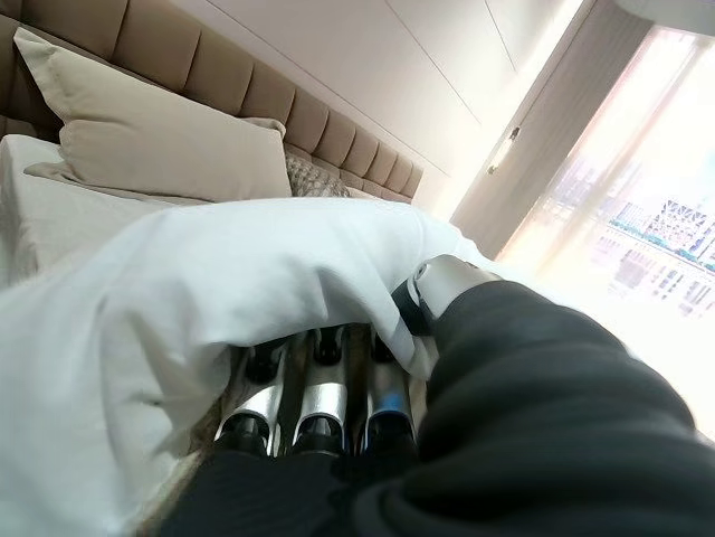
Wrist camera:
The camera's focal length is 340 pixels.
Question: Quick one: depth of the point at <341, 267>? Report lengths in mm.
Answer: around 104 millimeters

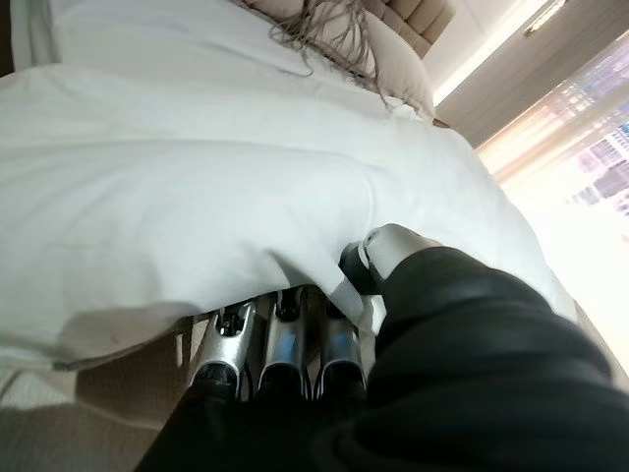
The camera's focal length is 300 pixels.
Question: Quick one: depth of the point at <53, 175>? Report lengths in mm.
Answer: around 240 millimeters

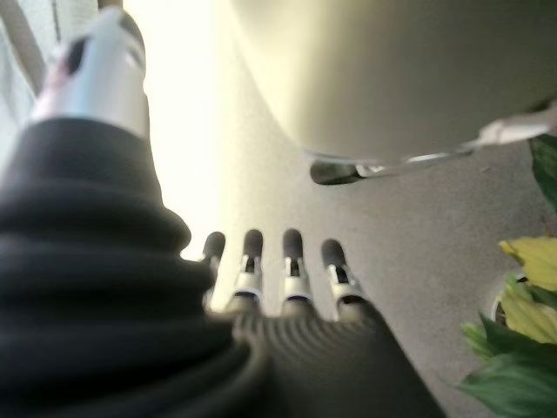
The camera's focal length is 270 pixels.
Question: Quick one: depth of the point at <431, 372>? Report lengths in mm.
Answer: around 575 millimeters

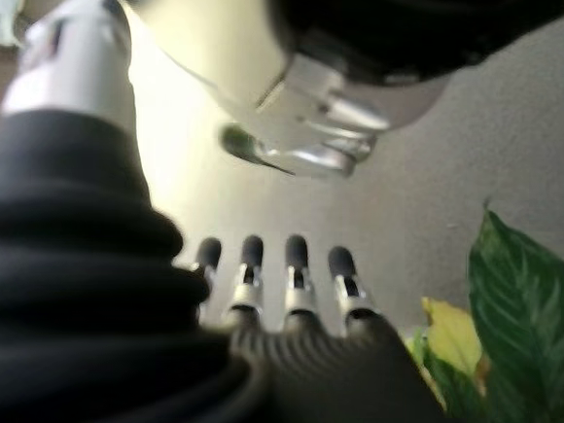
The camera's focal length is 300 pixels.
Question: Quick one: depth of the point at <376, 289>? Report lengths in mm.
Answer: around 663 millimeters

